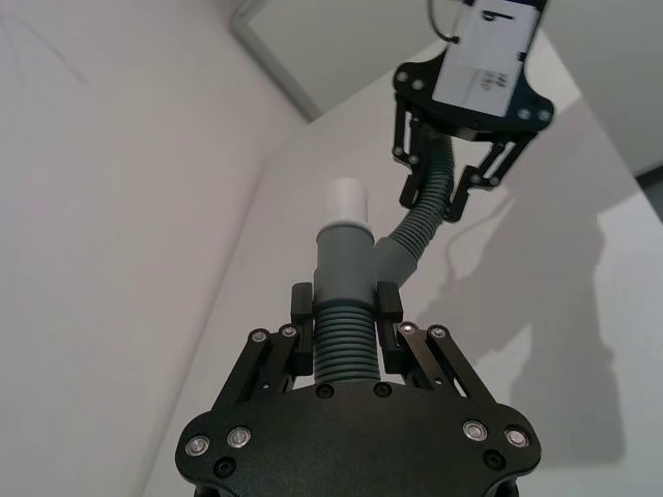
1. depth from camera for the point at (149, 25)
27.9 in.
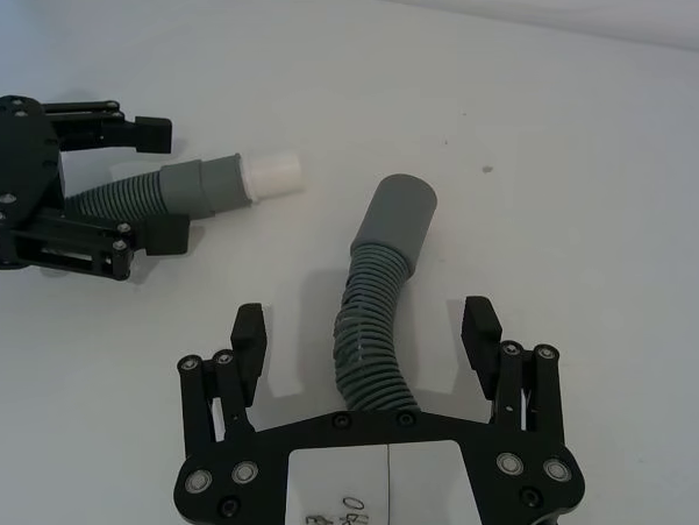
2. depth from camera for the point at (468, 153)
10.6 in.
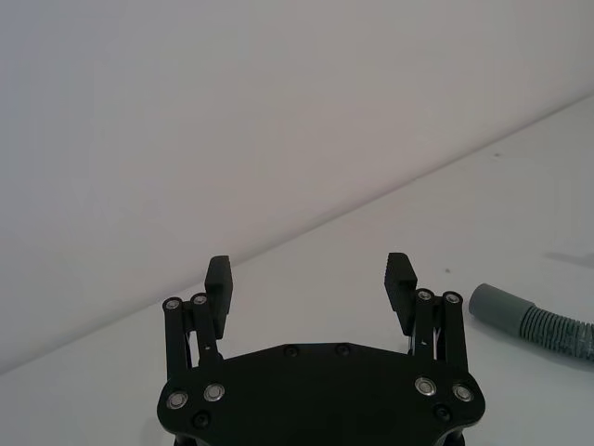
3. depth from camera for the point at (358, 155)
20.4 in.
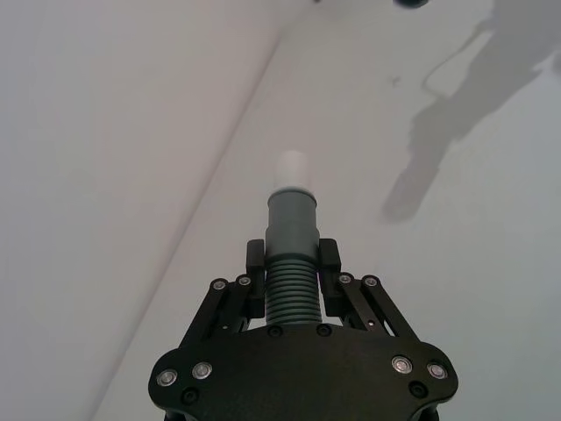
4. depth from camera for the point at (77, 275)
16.4 in.
